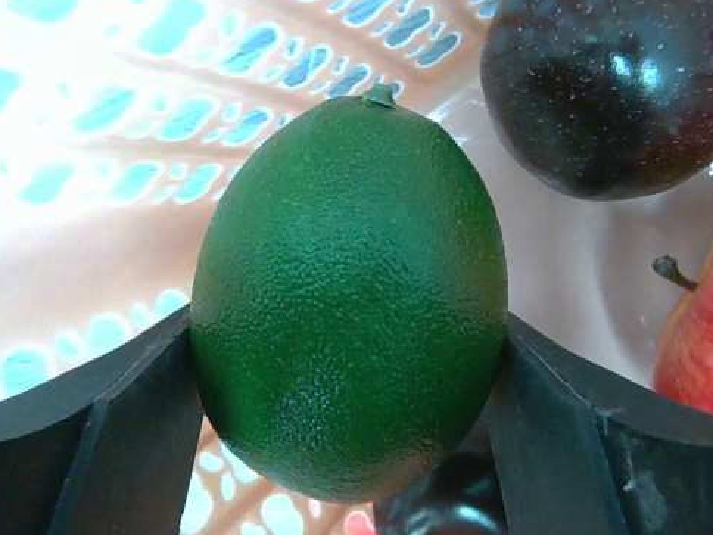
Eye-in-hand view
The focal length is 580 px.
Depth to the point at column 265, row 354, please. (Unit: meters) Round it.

Approx. 0.10 m

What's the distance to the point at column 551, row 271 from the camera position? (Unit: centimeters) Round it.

Approx. 19 cm

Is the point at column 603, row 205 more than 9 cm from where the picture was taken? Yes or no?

Yes

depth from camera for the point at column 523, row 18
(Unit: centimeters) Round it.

Approx. 13 cm

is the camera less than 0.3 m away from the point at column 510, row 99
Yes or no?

Yes

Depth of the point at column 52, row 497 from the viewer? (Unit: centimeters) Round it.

Approx. 7 cm

